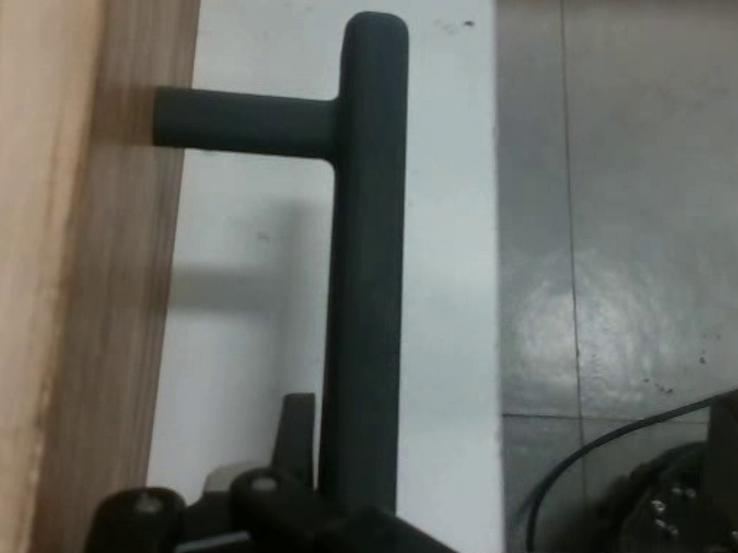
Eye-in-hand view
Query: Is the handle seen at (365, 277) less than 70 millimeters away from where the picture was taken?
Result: no
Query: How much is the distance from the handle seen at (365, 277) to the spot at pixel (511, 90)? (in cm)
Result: 90.0 centimeters
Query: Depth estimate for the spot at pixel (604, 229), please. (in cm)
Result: 99.2 centimeters
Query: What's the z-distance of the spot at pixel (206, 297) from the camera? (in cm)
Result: 26.4 centimeters
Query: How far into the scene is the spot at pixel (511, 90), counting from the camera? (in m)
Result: 1.030 meters
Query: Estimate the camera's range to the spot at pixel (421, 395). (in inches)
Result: 10.3 inches
